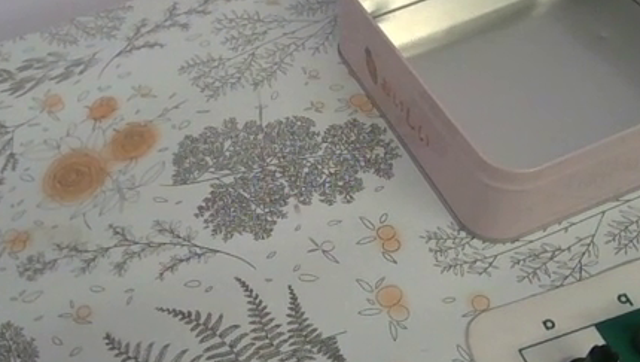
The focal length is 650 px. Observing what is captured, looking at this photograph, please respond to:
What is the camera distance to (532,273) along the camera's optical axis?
324 mm

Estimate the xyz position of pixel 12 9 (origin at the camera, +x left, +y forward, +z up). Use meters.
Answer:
(0.226, 0.456, 0.126)

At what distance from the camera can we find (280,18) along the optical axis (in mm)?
450

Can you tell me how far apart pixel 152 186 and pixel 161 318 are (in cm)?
8.5

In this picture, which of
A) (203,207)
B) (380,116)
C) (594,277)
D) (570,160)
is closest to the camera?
(570,160)

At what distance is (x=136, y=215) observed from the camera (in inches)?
13.92

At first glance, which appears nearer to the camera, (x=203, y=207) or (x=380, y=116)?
(x=203, y=207)

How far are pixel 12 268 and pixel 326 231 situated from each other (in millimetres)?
173

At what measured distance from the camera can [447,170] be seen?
0.334 metres

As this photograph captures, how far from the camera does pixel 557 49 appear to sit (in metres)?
0.419

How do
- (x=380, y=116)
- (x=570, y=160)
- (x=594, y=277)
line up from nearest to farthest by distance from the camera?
(x=570, y=160) → (x=594, y=277) → (x=380, y=116)

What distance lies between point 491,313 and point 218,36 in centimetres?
25.7

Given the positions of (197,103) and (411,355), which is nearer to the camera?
(411,355)

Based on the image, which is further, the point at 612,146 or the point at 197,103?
the point at 197,103

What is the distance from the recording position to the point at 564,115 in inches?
15.20

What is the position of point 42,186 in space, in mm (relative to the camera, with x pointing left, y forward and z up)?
(166, 369, -3)

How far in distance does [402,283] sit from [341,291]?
3.0 cm

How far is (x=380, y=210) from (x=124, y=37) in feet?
0.750

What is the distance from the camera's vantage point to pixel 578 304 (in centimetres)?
31.3

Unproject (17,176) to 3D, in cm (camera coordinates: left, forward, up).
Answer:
(18.5, 37.5, 0.3)

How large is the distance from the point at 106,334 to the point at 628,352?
0.243m

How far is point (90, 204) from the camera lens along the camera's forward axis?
14.16 inches

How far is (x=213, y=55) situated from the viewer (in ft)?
1.414
